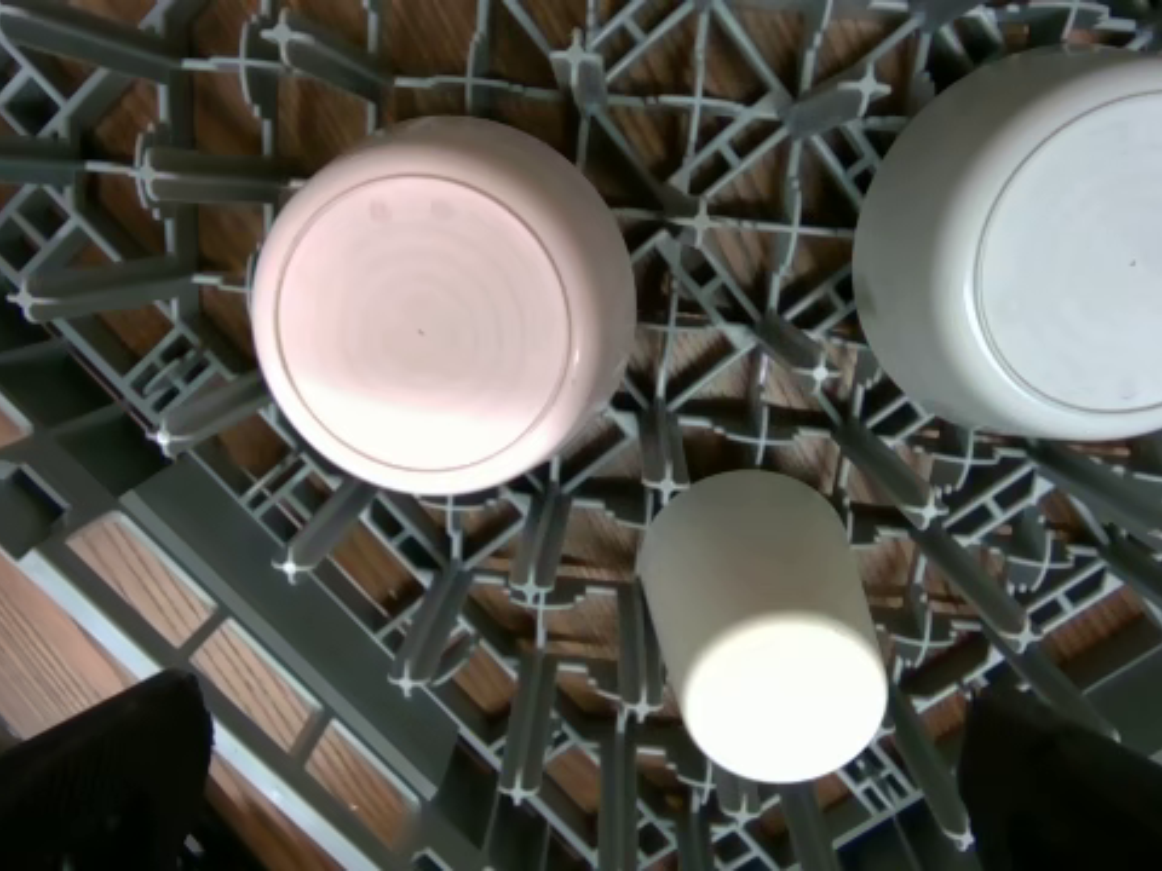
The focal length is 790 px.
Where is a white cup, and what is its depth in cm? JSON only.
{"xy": [749, 577], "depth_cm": 22.5}
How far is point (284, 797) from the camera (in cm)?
25.8
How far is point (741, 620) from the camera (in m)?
0.213
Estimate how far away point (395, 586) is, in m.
0.338
